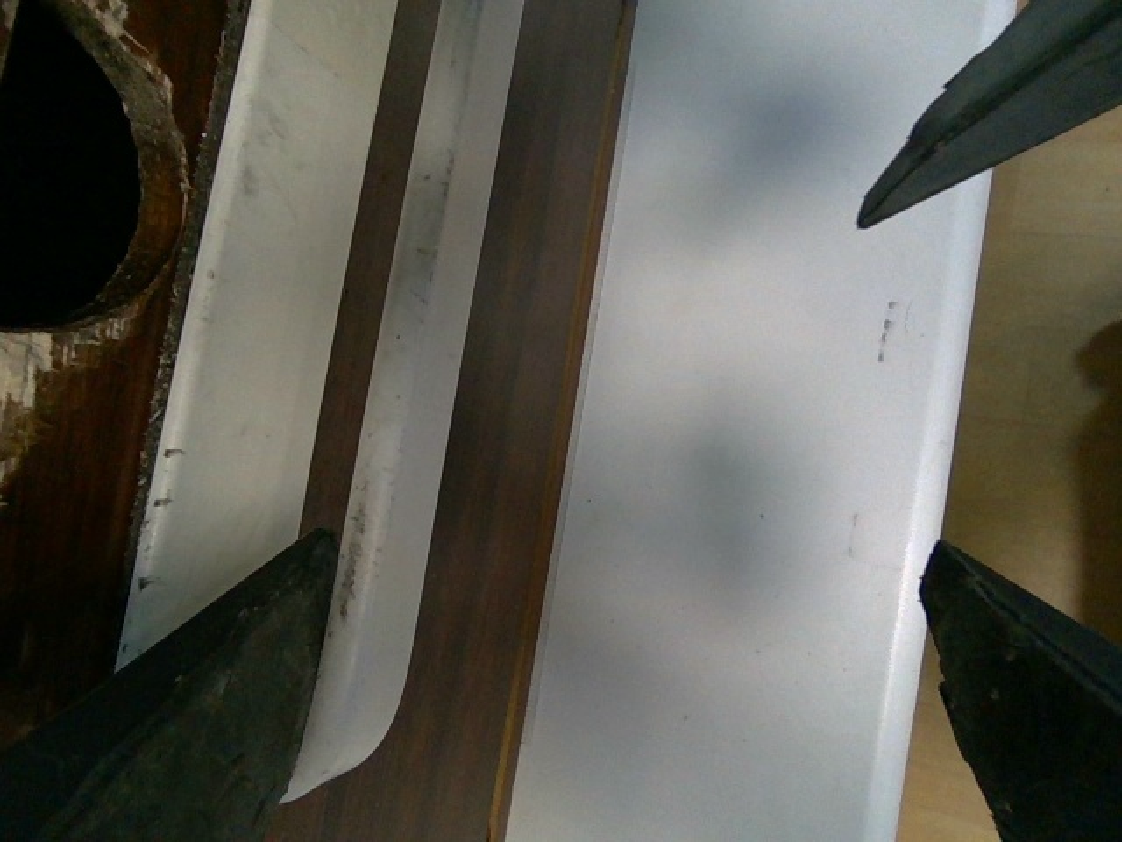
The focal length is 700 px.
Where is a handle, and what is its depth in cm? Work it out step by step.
Position in the image: (421, 351)
Opposite edges: (368, 393), (451, 410)
Size in the image = √((451 − 368)² + (410 − 393)²) = 85 px
Actual size ≈ 1.2 cm
Distance from the camera = focal length × actual size / size in the image = 700 × 1.2 / 85 = 9.9 cm
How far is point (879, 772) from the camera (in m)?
0.218
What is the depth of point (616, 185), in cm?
26.5
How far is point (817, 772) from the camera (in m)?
0.225
